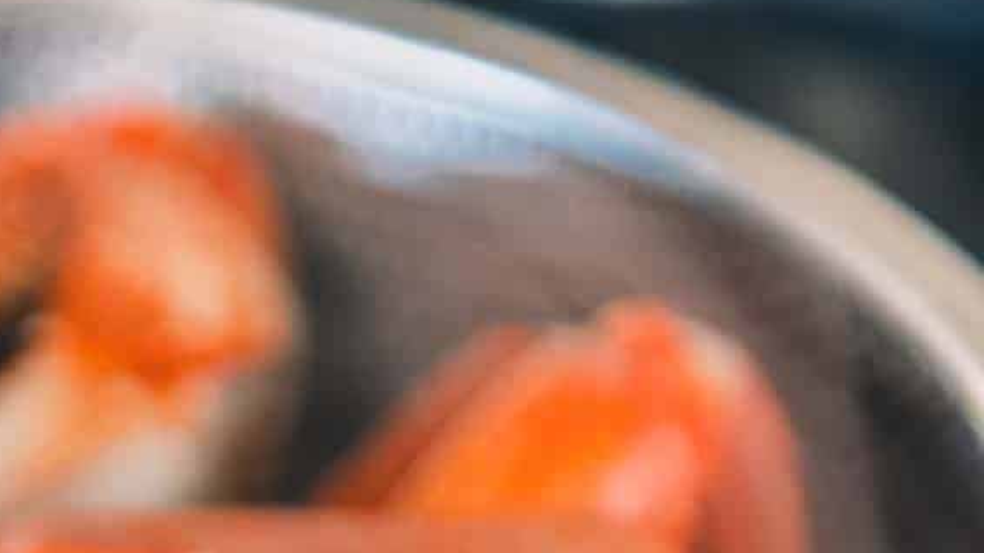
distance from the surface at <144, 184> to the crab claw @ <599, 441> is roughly 7 cm
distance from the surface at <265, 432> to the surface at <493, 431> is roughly 3 cm
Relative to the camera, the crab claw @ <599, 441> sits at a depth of 56 cm.
